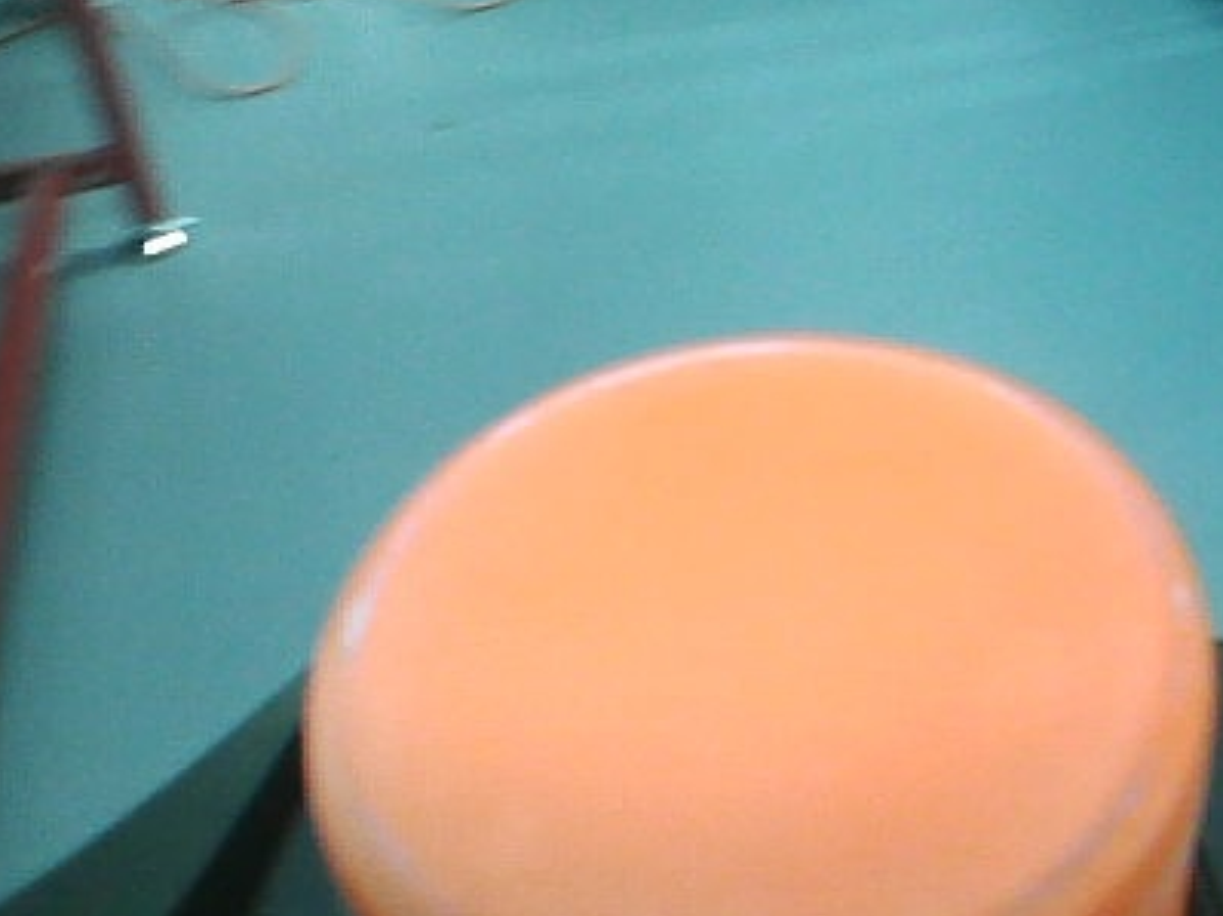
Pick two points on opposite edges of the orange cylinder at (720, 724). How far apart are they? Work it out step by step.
True size: about 5.3 cm
Opposite edges: (308, 724), (1215, 724)
Size in the image = 1215 - 308 = 907 px
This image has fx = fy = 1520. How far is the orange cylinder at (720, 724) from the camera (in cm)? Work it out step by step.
Depth = focal length * true size / size in the image = 1520 * 5.3 / 907 = 8.9 cm
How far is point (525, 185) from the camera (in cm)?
201.6
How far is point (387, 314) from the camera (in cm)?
180.6
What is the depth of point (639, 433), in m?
0.11
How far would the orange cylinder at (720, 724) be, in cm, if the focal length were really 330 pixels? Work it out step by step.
Depth = focal length * true size / size in the image = 330 * 5.3 / 907 = 1.9 cm
